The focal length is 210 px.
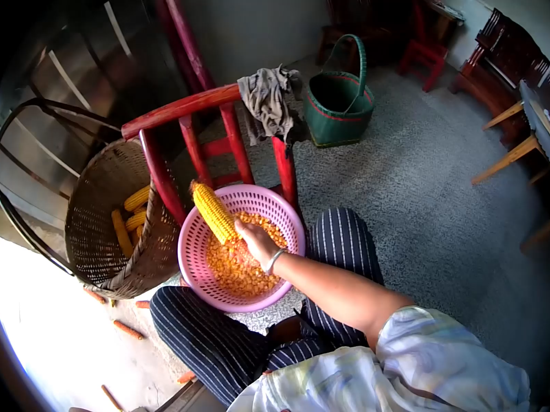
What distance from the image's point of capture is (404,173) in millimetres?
881

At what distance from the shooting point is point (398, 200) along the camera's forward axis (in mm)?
836

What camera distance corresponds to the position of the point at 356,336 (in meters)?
0.314

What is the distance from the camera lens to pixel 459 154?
930 mm

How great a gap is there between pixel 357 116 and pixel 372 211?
15.70 inches

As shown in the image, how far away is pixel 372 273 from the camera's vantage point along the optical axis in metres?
0.334

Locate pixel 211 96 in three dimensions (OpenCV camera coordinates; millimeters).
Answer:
(-127, -205, 351)

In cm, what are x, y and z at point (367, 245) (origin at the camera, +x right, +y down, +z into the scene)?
(16.2, 7.2, 34.6)

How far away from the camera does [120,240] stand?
712 mm

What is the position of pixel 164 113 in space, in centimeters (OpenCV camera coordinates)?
(-22.5, -17.9, 35.1)

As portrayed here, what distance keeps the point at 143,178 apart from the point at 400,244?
43.30 inches

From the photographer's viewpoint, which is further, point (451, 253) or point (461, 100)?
point (461, 100)

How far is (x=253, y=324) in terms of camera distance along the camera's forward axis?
2.309ft

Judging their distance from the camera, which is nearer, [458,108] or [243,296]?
[243,296]

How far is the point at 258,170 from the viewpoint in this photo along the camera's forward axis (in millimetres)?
904

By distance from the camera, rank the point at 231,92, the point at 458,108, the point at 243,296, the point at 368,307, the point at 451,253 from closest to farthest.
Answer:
1. the point at 368,307
2. the point at 231,92
3. the point at 243,296
4. the point at 451,253
5. the point at 458,108

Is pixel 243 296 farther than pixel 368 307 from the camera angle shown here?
Yes

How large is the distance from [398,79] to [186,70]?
133.5 centimetres

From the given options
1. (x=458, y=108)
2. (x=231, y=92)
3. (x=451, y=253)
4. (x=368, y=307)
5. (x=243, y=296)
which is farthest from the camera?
(x=458, y=108)

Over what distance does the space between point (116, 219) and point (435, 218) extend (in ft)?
4.666

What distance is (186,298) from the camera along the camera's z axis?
0.373 meters

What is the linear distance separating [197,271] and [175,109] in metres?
0.365

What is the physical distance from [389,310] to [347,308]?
2.61 inches
